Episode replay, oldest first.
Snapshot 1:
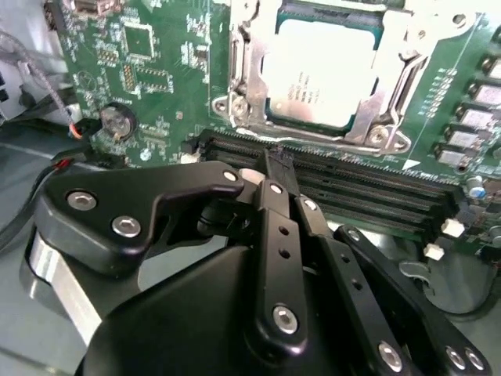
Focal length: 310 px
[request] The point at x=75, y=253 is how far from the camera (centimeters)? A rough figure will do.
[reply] Approx. 7 cm.
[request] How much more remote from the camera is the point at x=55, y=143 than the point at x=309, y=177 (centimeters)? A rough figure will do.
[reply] Approx. 6 cm.
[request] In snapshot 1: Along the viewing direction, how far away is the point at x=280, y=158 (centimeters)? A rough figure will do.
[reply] Approx. 15 cm.
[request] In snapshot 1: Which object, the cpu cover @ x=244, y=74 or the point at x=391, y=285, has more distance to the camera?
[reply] The cpu cover @ x=244, y=74.
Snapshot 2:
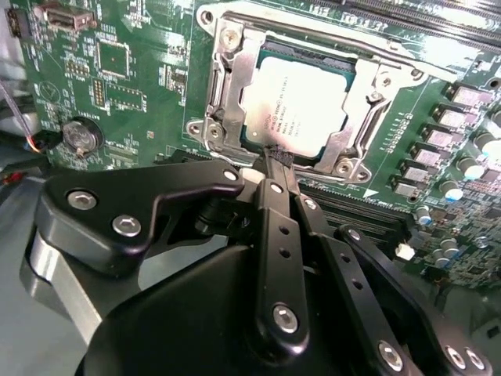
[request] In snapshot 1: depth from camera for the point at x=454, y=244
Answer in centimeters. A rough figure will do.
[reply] Approx. 18 cm.
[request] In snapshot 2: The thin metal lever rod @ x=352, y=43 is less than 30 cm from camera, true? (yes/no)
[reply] Yes.
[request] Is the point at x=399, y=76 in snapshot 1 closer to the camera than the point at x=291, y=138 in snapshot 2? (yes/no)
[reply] Yes.
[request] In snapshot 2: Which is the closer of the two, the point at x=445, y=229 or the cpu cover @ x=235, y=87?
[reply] The cpu cover @ x=235, y=87.
